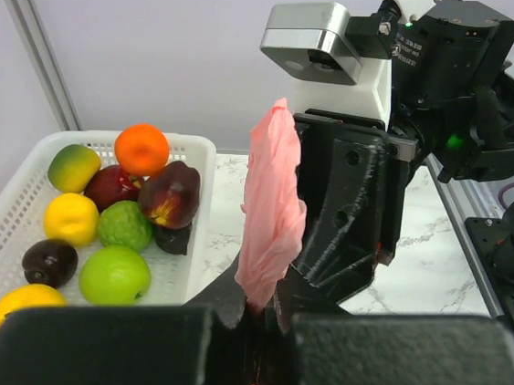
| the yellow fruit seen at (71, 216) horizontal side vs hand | left |
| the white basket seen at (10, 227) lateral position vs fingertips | left by 12.7 in |
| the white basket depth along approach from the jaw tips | 7.0 in |
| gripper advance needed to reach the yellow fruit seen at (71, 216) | 8.3 in |
